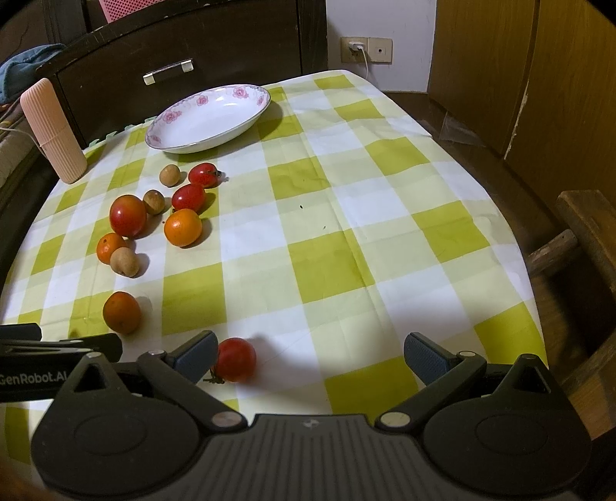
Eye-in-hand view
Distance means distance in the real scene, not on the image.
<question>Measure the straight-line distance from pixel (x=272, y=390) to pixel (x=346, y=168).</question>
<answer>22 cm.</answer>
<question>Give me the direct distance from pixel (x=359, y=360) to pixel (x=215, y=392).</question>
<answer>10 cm.</answer>
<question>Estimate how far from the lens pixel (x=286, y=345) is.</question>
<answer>19 cm.</answer>
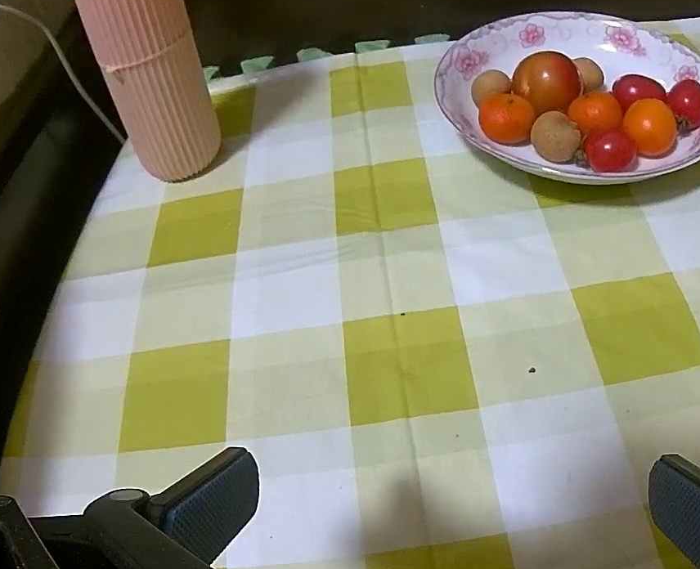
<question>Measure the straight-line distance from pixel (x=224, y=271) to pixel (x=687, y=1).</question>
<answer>41 cm.</answer>
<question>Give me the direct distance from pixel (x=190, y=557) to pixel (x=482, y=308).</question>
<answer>22 cm.</answer>
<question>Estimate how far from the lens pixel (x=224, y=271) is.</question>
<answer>33 cm.</answer>
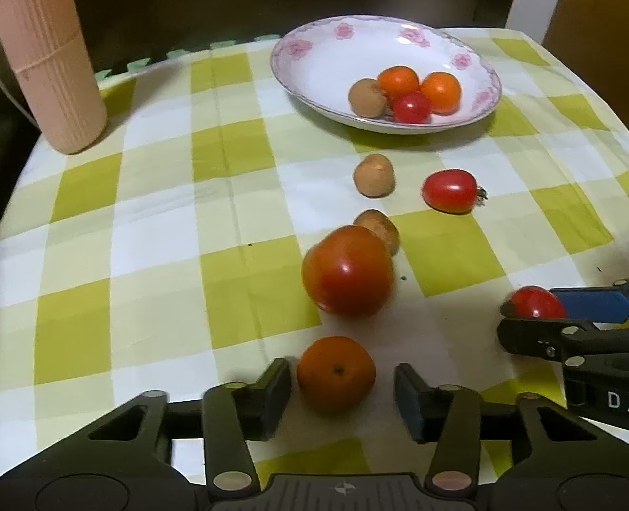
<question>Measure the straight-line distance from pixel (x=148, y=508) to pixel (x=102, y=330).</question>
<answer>15 cm.</answer>
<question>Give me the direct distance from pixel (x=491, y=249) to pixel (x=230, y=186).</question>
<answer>17 cm.</answer>
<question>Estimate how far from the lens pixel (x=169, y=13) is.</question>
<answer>30 cm.</answer>
